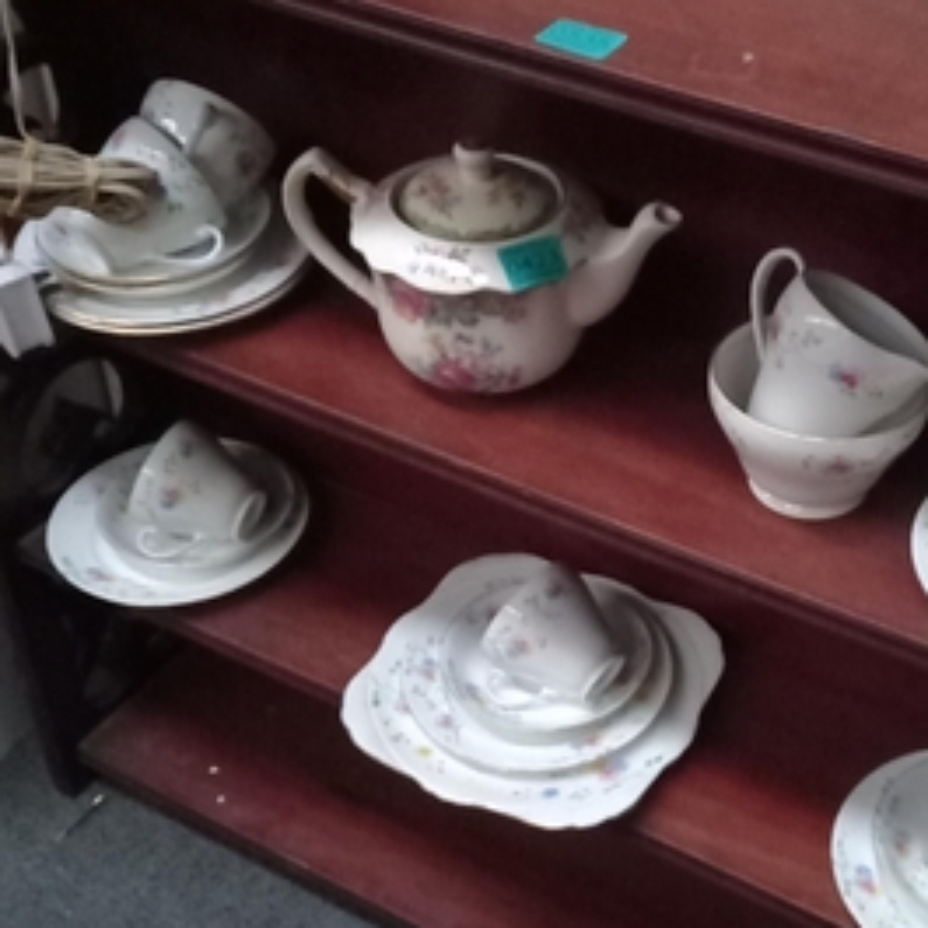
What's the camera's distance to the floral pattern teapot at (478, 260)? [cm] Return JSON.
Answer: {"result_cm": 146.9}
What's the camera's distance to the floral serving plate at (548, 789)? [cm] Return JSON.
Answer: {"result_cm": 165.0}
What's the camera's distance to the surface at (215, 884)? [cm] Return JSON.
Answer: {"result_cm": 194.4}
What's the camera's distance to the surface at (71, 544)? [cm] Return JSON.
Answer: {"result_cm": 180.5}
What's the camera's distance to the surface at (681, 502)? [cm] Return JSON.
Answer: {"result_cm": 149.8}
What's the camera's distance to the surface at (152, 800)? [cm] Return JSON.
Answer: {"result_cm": 197.1}
